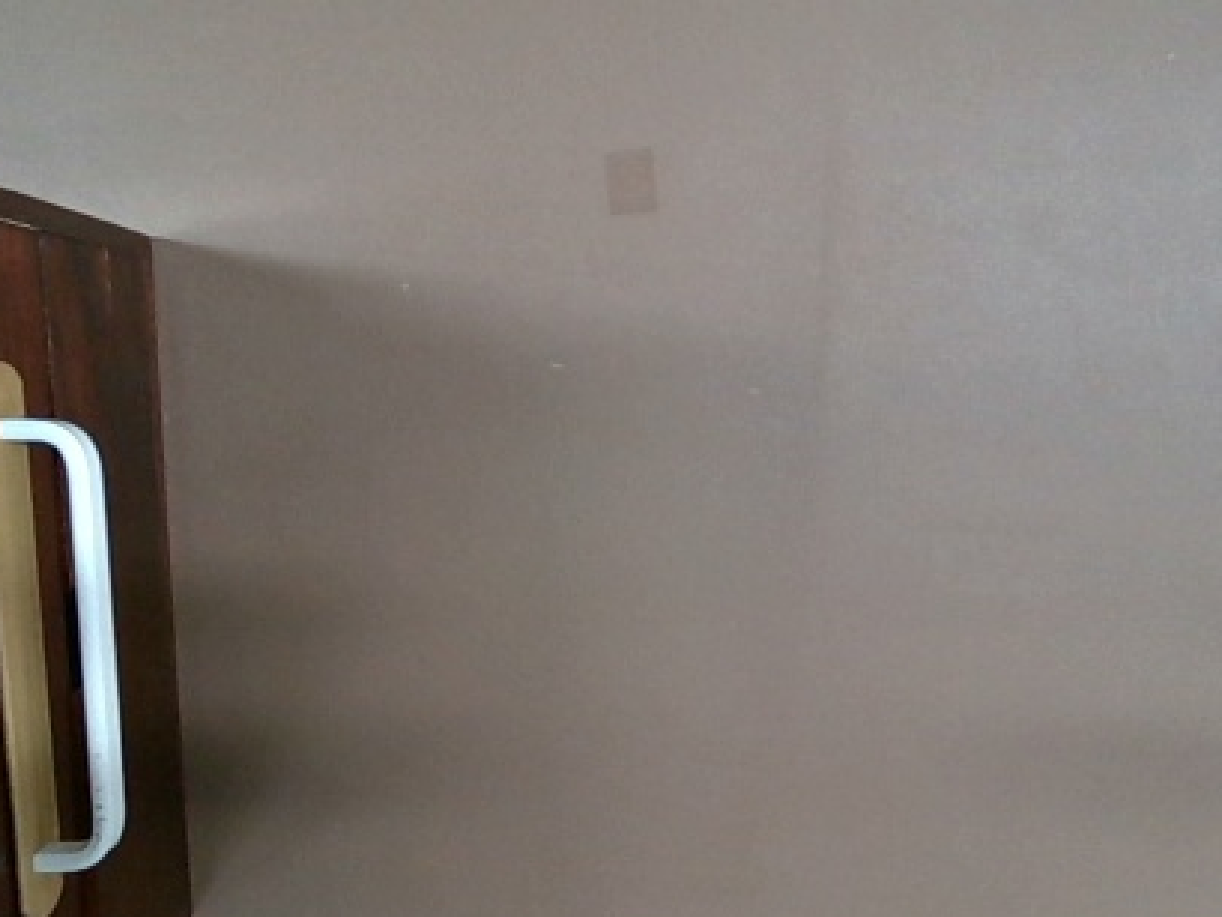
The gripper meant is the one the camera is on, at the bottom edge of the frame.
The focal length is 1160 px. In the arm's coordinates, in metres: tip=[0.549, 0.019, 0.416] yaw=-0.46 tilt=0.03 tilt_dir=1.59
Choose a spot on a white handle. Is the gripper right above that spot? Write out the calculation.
White handle: at (76, 449)
Spot straight below the gripper: (566, 527)
Error right in the image ≈ -0.171 m
Error up in the image ≈ 0.052 m
Image right, in the arm's axes = (cos(yaw), sin(yaw)) = (cos(-0.46), sin(-0.46)) = (0.896, -0.444)
Image up, in the arm's axes = (-sin(yaw), cos(yaw)) = (0.444, 0.896)
Move = error right × image right + error up × image up = -0.171 × (0.896, -0.444) + 0.052 × (0.444, 0.896) = (-0.130, 0.123) m
Goal = tip + move = (0.549, 0.019) + (-0.130, 0.123) = (0.419, 0.142) m
Distance to move = √((-0.130)² + 0.123²) = 0.179 m
Lined up (within 0.02 m)? 0.179 ≥ 0.02, so no
